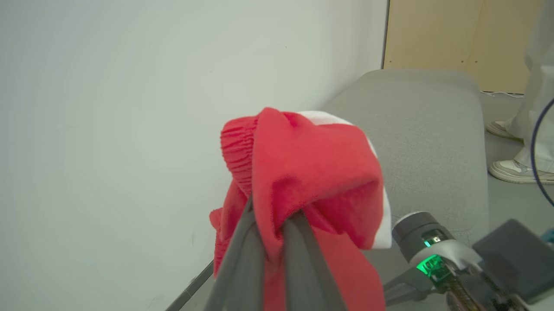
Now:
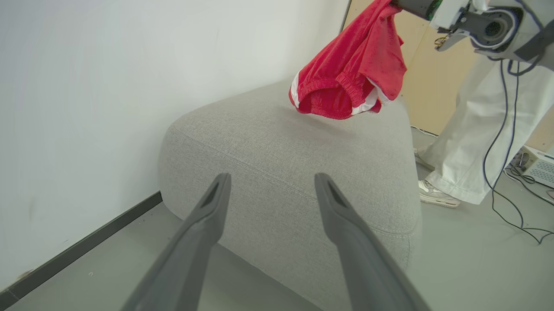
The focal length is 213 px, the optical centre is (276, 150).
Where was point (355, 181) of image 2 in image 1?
[413, 192]
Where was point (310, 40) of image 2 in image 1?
[353, 47]
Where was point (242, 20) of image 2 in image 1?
[292, 69]
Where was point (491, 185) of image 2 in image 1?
out of view
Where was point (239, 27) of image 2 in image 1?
[291, 75]
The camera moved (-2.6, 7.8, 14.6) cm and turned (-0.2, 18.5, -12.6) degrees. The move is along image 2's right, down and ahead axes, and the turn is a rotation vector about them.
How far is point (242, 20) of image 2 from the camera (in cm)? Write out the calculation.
Match in image 1: (292, 69)
Lens distortion: small
Corrected for the turn = (292, 69) rotated by (0.2, -18.5, 12.6) degrees = (241, 65)
Parallax in y = 65 - 20 = 45 px
Pixels from centre = 65 - 150 = -85 px
Depth = (focal length · move down - pixels from centre · move ahead) / parallax = (213 · 7.8 - (-85) · 14.6) / 45 = (1661.4 - (-1241)) / 45 = 2902.4 / 45 = 64.5 cm
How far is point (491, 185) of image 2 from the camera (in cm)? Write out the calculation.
Match in image 1: out of view, so can't triangulate
Estimated depth ≈ 81.5 cm
